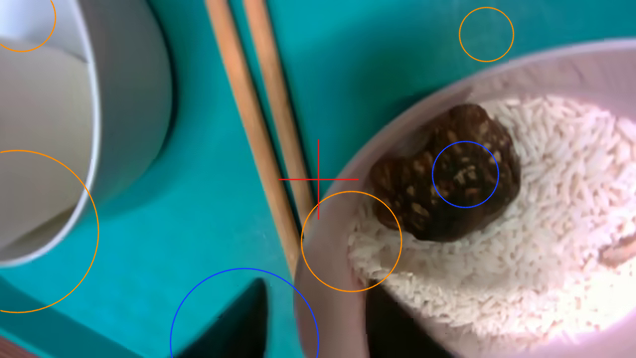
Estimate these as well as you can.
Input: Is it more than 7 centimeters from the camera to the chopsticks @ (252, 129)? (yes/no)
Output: yes
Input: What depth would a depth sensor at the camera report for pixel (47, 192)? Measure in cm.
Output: 9.2 centimeters
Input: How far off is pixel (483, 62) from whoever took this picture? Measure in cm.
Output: 10.1 centimeters
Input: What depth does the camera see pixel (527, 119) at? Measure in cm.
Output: 8.4 centimeters
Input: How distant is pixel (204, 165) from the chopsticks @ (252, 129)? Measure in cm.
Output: 3.1 centimeters
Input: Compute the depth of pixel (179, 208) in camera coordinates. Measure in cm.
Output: 14.0 centimeters
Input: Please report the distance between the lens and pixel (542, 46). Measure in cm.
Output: 9.6 centimeters
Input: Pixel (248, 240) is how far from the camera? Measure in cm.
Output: 13.7 centimeters
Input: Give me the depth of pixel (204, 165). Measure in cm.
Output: 13.2 centimeters
